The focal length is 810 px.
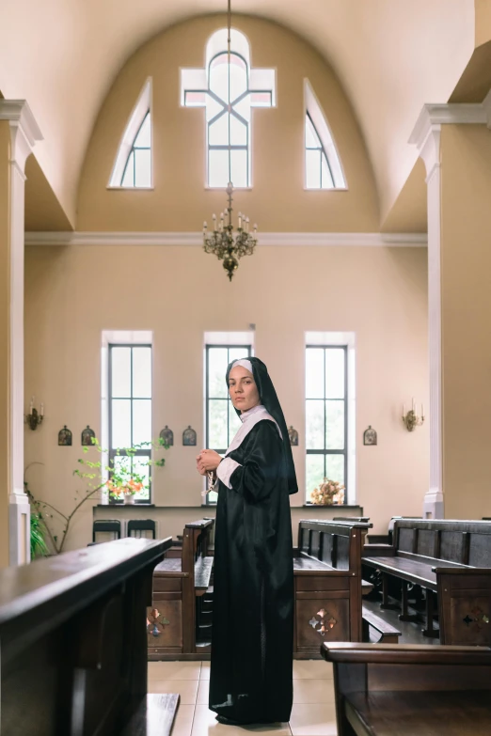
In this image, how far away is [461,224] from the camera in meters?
8.51

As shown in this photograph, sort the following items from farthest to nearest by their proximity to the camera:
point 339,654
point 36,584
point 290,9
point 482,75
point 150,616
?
1. point 290,9
2. point 482,75
3. point 150,616
4. point 339,654
5. point 36,584

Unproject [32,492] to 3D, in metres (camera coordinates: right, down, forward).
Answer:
(-3.10, 1.81, 11.84)

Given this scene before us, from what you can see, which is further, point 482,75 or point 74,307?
point 74,307

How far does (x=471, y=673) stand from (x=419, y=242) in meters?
10.5

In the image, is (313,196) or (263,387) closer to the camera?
(263,387)

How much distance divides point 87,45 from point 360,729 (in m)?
10.4

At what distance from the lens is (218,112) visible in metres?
12.7

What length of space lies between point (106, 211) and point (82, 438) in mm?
3437

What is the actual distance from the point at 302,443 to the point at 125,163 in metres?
5.13

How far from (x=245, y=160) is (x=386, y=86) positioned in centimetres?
281

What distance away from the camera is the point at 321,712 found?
4484 millimetres

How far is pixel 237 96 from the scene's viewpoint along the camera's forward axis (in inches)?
503

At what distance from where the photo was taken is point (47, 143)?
10156 mm

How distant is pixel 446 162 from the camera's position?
857 centimetres

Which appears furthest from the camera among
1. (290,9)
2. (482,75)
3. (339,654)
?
(290,9)

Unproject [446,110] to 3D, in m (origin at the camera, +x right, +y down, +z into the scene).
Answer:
(2.10, -2.70, 8.50)

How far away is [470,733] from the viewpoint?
2012mm

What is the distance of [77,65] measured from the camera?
10.7 m

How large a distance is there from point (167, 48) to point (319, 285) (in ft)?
14.3

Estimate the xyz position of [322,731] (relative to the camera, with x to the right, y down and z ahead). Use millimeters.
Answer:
(389, 1845, 4117)

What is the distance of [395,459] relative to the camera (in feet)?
39.3

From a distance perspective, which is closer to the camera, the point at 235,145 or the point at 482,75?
the point at 482,75
